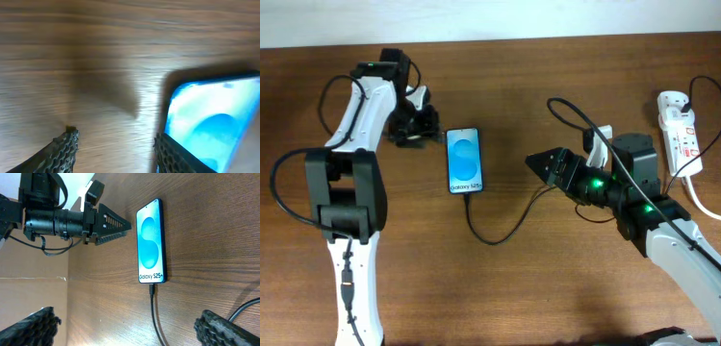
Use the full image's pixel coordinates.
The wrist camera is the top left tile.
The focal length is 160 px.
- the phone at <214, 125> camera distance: 5 inches
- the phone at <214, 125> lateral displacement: right by 3 inches
